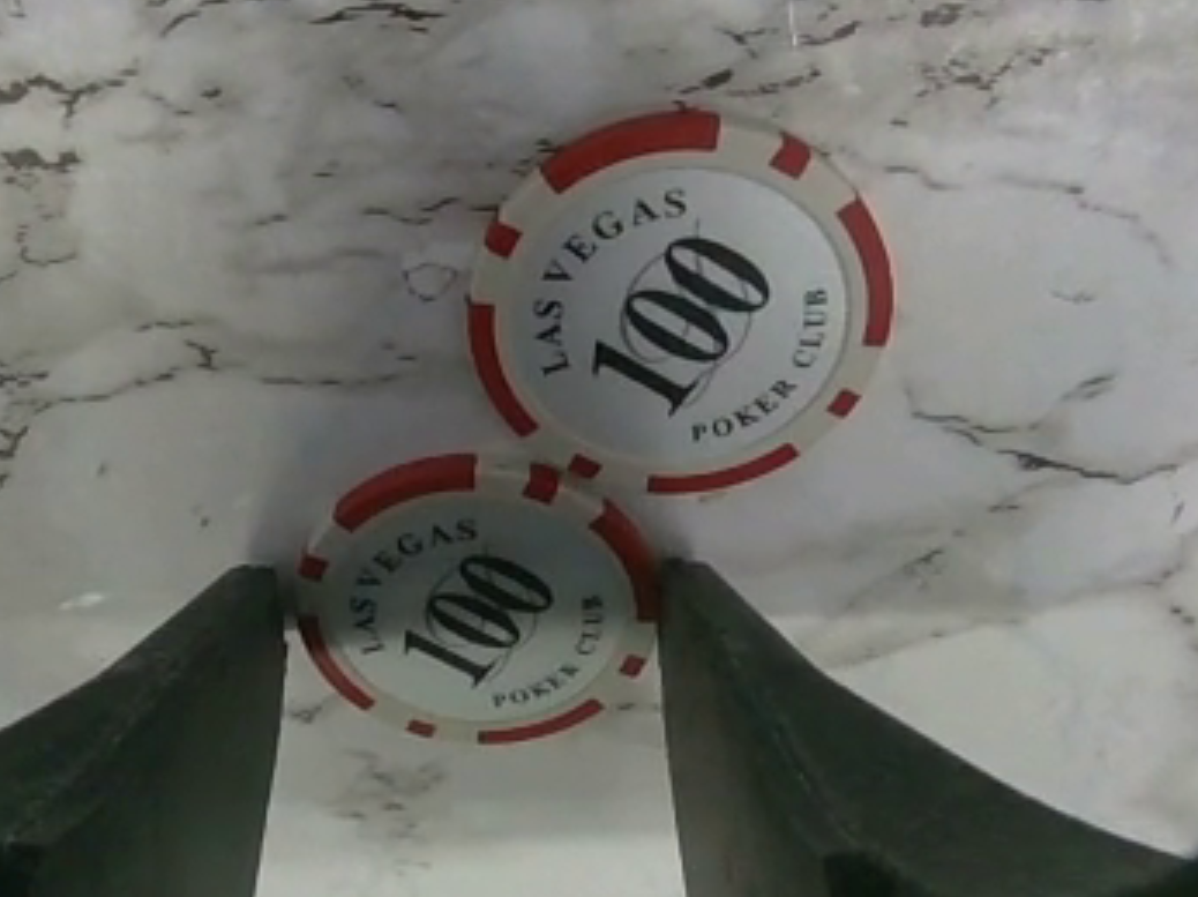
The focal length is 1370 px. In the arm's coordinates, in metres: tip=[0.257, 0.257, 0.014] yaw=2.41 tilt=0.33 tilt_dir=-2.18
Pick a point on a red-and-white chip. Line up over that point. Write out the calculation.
Red-and-white chip: pixel (680, 303)
Going straight down, the gripper lands at: (470, 587)
Error right in the image ~ 0.022 m
Error up in the image ~ 0.036 m
Image right, in the arm's axes = (cos(yaw), sin(yaw)) = (cos(2.41), sin(2.41)) = (-0.744, 0.668)
Image up, in the arm's axes = (-sin(yaw), cos(yaw)) = (-0.668, -0.744)
Move = error right * image right + error up * image up = 0.022 * (-0.744, 0.668) + 0.036 * (-0.668, -0.744) = (-0.040, -0.012) m
New position = tip + move = (0.257, 0.257) + (-0.040, -0.012) = (0.217, 0.245) m
Distance to move = sqrt((-0.040)**2 + (-0.012)**2) = 0.042 m
Lined up to begin with (within 0.02 m)? 0.042 >= 0.02, so no
